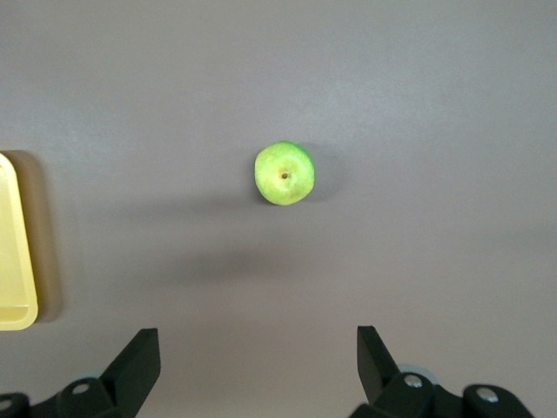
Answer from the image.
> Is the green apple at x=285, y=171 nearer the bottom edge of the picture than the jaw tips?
No.
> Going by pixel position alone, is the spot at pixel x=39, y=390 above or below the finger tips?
The spot at pixel x=39, y=390 appears below the finger tips in the picture.
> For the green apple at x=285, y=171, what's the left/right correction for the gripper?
Approximately 2 centimeters to the right.
